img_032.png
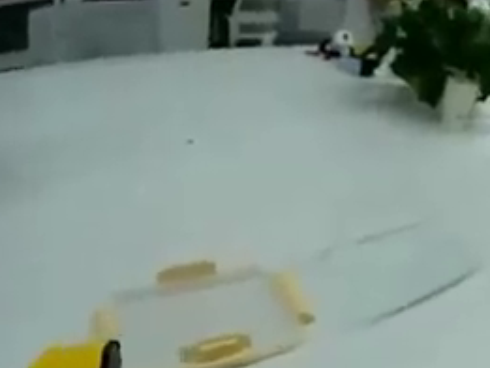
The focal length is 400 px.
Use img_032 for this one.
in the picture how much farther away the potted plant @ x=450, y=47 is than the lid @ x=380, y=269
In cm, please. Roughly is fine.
28

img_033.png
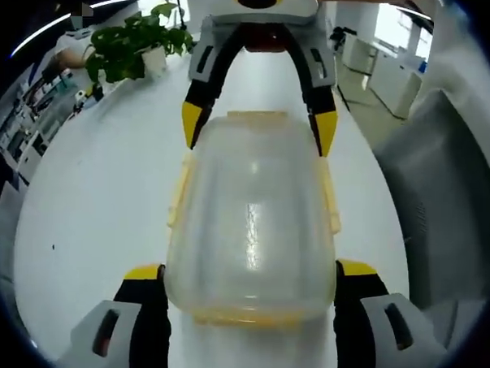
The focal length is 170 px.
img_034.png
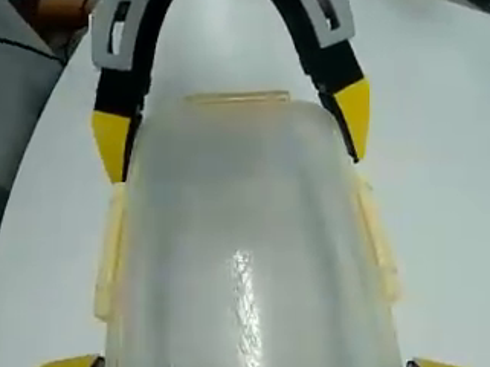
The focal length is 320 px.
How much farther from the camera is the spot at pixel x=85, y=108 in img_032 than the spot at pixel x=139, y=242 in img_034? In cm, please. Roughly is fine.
66

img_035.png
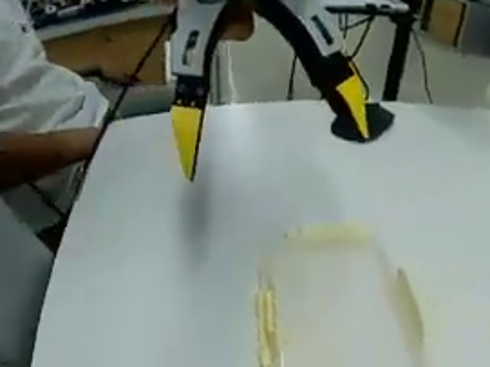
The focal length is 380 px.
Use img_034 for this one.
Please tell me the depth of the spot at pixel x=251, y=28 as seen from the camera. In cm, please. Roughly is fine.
39

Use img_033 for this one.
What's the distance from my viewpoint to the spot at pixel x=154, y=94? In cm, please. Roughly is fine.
37

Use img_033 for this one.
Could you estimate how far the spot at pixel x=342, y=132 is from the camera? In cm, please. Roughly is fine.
25

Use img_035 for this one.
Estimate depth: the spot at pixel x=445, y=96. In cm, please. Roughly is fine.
260

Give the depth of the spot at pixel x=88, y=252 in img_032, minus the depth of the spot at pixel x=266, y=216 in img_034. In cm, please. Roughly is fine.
31

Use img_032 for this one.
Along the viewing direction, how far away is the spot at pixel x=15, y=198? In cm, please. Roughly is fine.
51

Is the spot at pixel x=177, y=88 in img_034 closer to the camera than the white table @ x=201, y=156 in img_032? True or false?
True

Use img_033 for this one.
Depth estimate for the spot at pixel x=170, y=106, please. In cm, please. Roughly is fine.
32

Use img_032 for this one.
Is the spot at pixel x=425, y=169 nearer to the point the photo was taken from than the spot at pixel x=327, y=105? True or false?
True

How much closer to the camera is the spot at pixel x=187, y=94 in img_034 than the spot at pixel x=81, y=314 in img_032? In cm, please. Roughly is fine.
6

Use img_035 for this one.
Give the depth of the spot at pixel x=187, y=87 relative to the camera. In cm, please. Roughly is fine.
25

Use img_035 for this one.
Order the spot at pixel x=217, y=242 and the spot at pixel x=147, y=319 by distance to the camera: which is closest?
spot at pixel x=147, y=319

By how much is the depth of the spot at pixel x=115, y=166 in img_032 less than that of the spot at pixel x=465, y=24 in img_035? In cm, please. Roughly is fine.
314

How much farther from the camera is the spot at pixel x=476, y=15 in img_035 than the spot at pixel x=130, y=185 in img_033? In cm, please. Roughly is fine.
343

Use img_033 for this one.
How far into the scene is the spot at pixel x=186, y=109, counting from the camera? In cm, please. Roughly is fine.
14

